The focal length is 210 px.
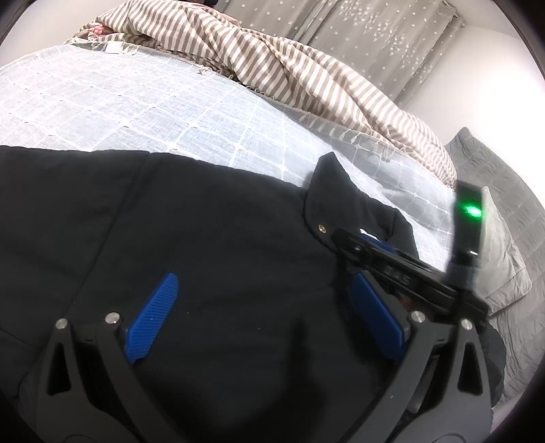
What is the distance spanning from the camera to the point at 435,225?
0.519m

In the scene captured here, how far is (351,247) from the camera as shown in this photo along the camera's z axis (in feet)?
0.590

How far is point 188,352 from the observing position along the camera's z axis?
8.7 cm

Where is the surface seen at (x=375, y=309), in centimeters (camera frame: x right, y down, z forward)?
(4.9, 4.2, 7.8)

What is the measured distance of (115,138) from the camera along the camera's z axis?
0.165 m

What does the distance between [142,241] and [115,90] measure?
10.47 inches

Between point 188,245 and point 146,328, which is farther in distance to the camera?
point 188,245

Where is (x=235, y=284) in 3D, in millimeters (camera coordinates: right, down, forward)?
(-18, 42, 124)

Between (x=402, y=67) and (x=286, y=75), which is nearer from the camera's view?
(x=286, y=75)

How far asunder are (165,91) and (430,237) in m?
0.687

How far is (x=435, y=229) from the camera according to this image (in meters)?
0.521

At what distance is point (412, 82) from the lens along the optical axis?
1.305 m

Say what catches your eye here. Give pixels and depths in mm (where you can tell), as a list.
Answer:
- bed [102, 112]: 172 mm
- grey pillow [504, 245]
- black jacket [211, 245]: 132 mm
- striped blanket [289, 72]: 422 mm

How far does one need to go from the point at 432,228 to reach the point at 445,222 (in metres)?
0.085

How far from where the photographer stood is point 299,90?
0.440 meters

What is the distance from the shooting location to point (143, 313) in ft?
0.217

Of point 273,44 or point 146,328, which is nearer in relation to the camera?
point 146,328

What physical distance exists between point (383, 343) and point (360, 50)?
201.7 cm
